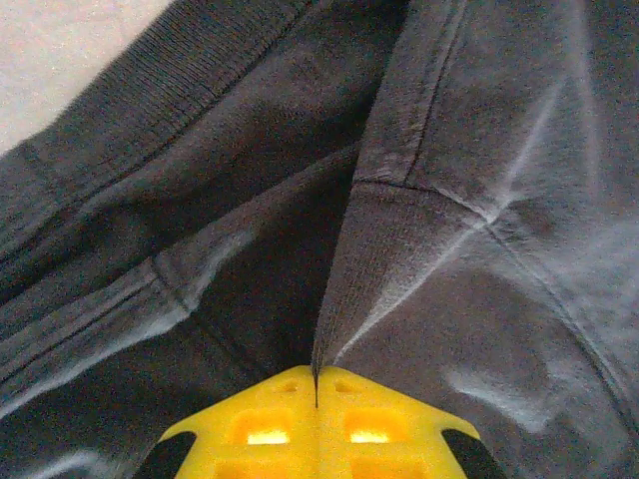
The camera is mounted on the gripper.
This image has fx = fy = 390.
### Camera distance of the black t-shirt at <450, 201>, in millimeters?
Roughly 115 millimeters.

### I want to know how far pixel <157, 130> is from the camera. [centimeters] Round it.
Approximately 10 centimeters.

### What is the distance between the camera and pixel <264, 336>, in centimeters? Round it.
About 11 centimeters from the camera.

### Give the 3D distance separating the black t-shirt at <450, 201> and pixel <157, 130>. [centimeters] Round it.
It comes to 8 centimeters.

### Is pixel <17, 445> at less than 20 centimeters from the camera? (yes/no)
Yes.

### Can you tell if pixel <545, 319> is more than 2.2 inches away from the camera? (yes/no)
Yes.

